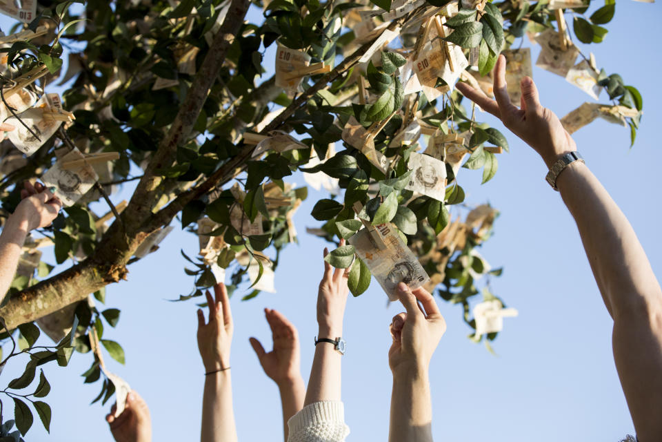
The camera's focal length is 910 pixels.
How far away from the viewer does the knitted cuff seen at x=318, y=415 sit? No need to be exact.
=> Close to 1.3 meters.
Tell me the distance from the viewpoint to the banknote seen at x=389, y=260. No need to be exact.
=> 1.2 meters.
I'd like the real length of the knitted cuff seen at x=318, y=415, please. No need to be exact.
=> Looks like 0.1 meters.
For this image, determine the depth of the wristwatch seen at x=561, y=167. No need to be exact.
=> The camera is 1.1 meters from the wristwatch seen at x=561, y=167.
